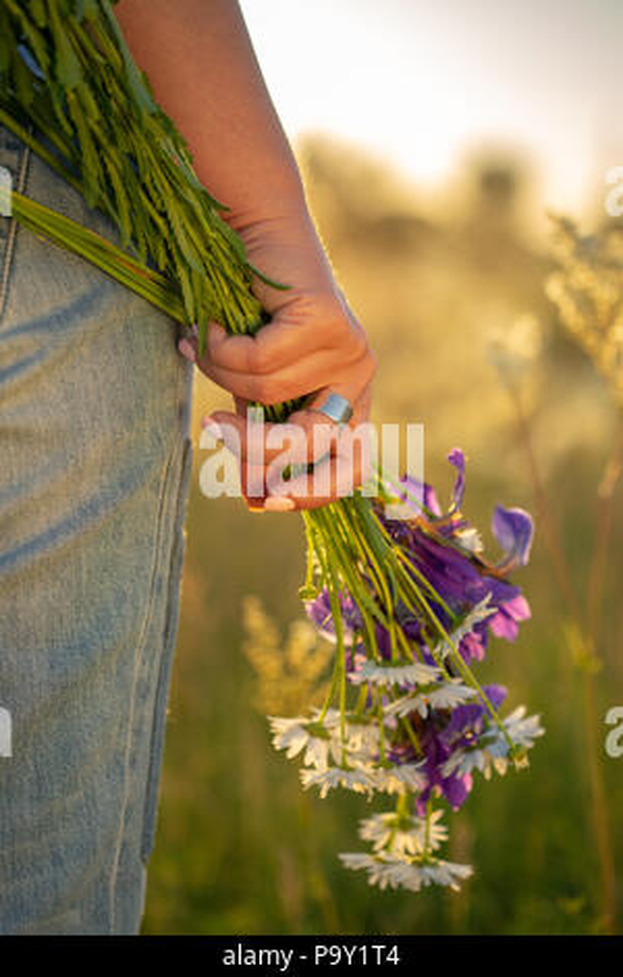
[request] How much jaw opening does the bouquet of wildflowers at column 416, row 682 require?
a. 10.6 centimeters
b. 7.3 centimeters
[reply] a
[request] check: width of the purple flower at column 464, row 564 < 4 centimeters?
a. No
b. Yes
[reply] a
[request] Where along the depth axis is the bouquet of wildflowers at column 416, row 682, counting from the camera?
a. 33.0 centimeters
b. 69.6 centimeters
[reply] b
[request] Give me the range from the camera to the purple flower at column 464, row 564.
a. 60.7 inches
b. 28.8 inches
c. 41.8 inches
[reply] b
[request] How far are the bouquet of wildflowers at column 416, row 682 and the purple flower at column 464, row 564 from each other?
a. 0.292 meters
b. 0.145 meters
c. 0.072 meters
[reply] c
